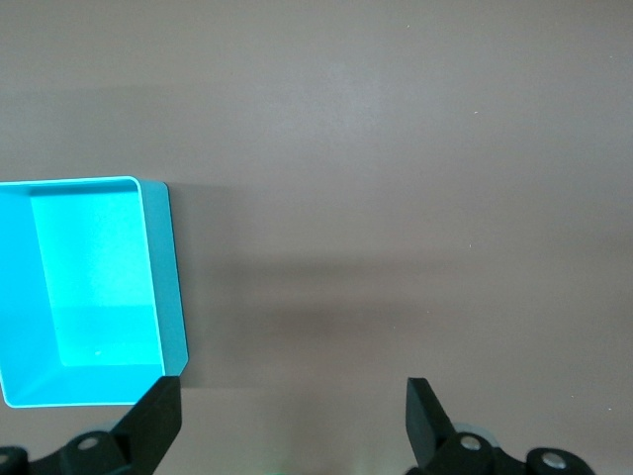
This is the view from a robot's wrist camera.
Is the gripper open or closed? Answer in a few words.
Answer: It is open.
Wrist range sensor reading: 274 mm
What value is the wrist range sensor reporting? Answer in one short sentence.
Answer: The wrist range sensor reports 274 mm.
Estimate the camera's range to the bin at pixel [168, 277]. Roughly is fine.
Answer: 57 cm
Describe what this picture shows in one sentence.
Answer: An empty bright blue bin sits on a plain grey surface, with two black gripper fingers reaching in from the bottom edge.
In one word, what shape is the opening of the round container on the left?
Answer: Rectangular
Give me the depth of the surface at [267, 37]. Roughly is fine.
Answer: 54 cm
What's the distance from my viewpoint to the surface at [280, 288]? Roughly is fine.
Answer: 61 cm
